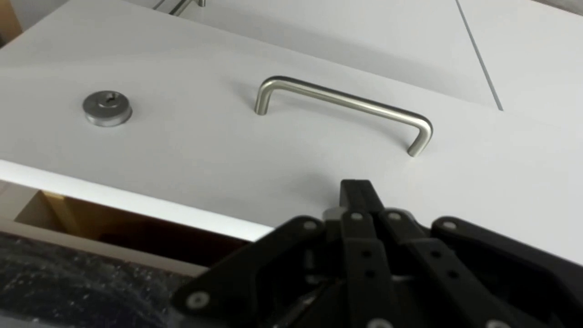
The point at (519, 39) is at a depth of 57.3 centimetres.
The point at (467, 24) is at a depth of 57.4 centimetres.
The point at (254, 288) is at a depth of 9.3 centimetres.
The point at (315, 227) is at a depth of 11.9 centimetres.
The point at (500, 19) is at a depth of 61.8 centimetres.
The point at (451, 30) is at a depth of 53.9 centimetres.
